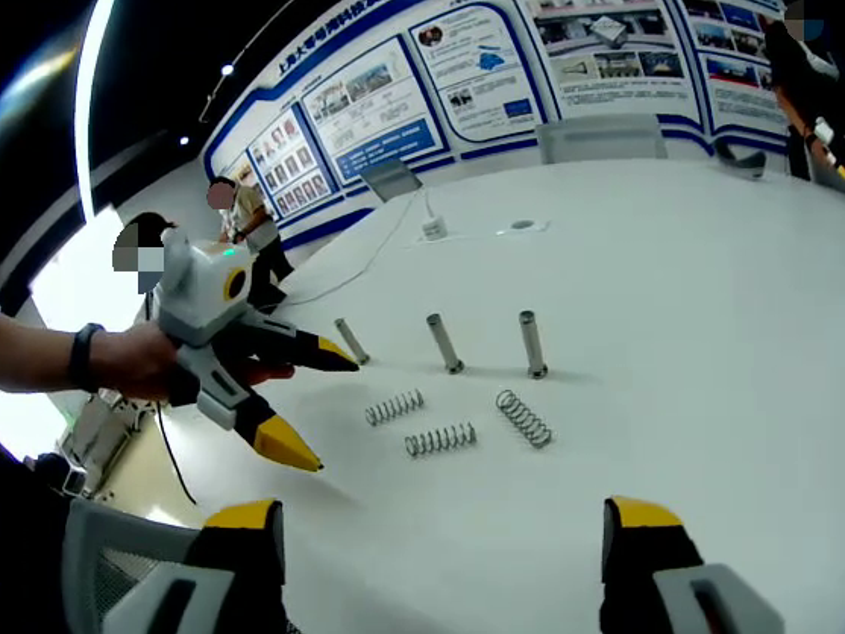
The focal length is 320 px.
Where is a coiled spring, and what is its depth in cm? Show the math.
Location: (402, 404)
Edges: (368, 418), (422, 395)
Size in the image = sqrt((422 - 368)**2 + (418 - 395)**2) = 59 px
Real size ~ 5.3 cm
Distance from the camera = focal length * real size / size in the image = 320 * 5.3 / 59 = 28.7 cm
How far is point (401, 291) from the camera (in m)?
0.458
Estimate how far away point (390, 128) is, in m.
2.006
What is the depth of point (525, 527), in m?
0.163
